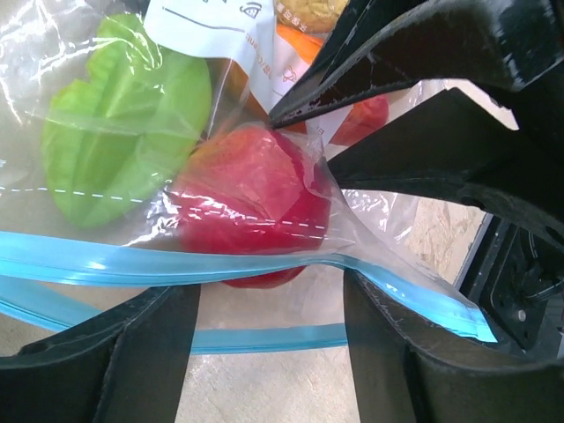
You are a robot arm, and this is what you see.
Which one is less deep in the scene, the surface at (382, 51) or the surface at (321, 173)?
The surface at (382, 51)
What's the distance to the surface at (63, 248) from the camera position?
106 millimeters
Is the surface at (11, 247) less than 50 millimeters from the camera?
No
